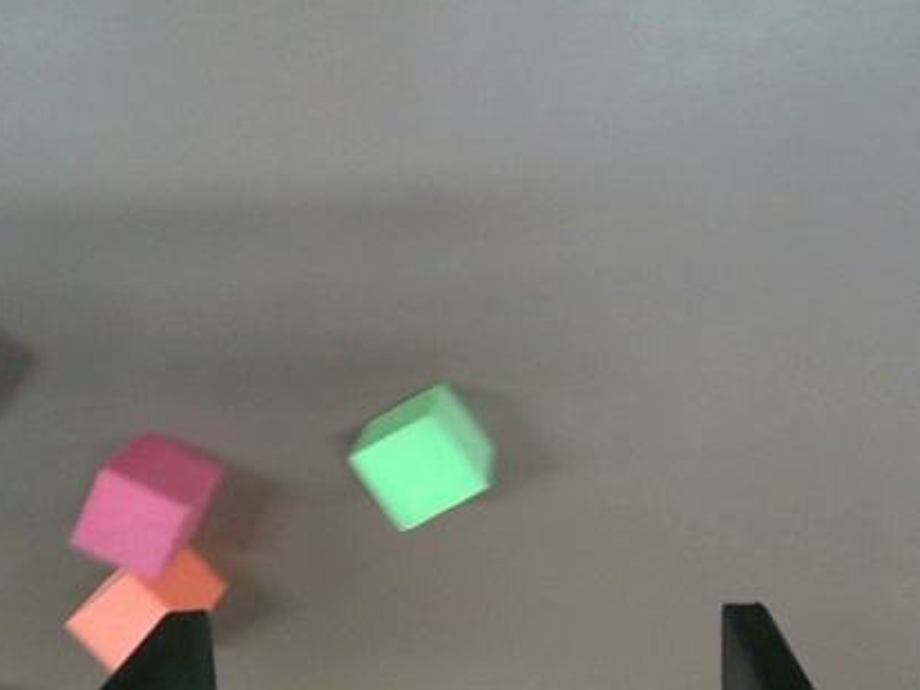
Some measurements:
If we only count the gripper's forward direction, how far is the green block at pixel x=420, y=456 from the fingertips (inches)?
About 13.9 in.
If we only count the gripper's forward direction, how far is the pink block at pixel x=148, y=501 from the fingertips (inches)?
About 14.5 in.
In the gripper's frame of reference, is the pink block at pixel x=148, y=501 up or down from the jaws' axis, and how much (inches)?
Down: 4.3 in.
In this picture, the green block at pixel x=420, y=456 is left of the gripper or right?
Left.
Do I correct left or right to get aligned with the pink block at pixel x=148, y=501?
Left.
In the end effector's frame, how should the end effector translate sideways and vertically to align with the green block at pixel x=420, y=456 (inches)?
Left: 2.0 in / down: 2.9 in.
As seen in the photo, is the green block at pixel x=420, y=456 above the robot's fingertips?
Yes.
